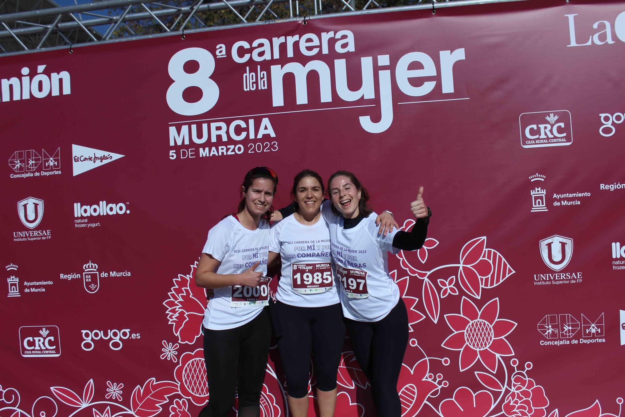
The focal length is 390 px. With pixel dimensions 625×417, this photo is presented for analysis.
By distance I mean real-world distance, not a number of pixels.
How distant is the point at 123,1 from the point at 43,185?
1428 mm

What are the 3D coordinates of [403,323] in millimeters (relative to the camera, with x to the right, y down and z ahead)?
(507, 636, 2186)

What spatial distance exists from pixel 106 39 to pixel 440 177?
256cm

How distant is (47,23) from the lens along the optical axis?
15.1 ft

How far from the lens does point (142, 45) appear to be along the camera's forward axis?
2805 millimetres

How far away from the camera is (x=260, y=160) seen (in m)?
2.72

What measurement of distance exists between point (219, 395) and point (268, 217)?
3.42 ft

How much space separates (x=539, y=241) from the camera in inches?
100

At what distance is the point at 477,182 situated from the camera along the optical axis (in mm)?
2588

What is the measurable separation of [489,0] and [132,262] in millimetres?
2994

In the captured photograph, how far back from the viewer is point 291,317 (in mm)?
2240

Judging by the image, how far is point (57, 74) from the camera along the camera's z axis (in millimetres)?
2885

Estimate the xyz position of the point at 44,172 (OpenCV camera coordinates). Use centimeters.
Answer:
(-195, -26, 287)

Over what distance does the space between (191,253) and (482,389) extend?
216cm

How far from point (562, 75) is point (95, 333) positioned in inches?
143

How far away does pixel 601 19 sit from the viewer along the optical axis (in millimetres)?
2553

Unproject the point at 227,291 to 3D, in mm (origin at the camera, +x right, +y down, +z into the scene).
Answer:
(-487, 473, 2246)

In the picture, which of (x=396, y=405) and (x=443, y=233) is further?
(x=443, y=233)

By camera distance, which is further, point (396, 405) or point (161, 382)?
point (161, 382)

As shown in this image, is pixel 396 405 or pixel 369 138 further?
pixel 369 138

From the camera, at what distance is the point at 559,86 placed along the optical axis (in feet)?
8.38
